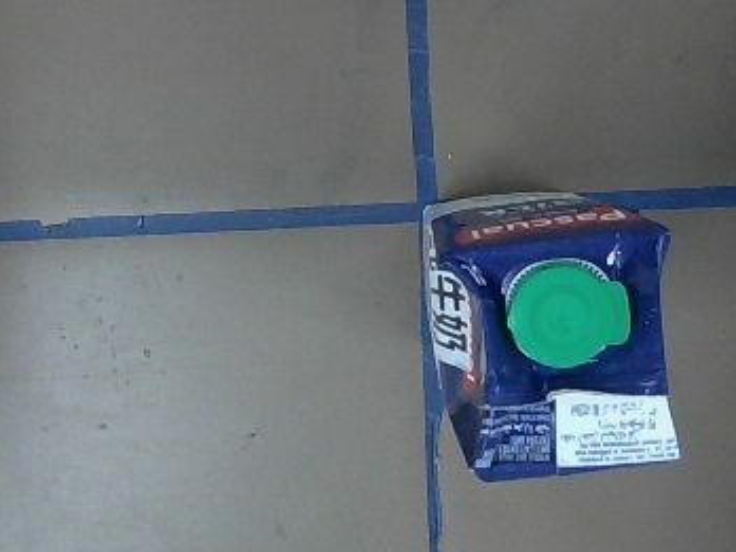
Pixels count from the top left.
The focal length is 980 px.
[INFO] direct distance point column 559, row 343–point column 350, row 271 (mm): 209
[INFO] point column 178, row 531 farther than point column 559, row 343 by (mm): 220
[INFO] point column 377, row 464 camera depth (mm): 503
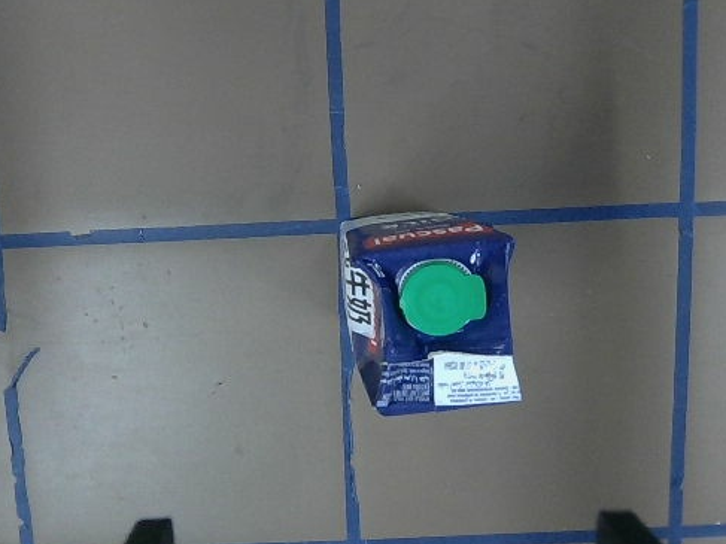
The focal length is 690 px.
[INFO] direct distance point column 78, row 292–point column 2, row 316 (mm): 58
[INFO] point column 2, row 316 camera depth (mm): 483
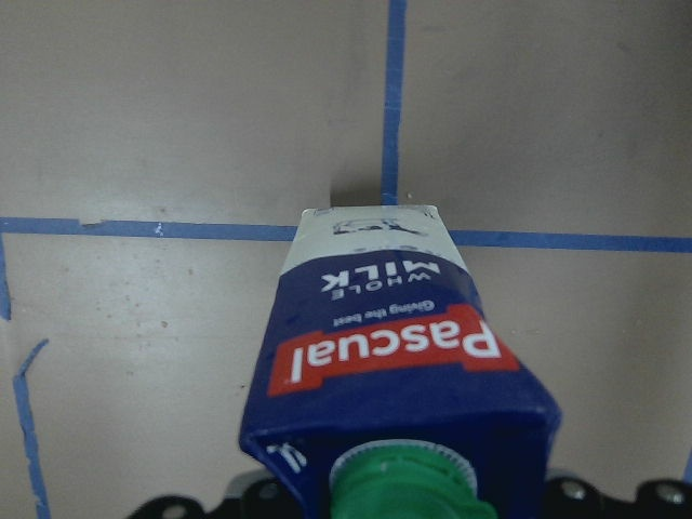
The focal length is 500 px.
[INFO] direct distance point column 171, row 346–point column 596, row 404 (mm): 298
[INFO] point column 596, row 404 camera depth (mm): 355
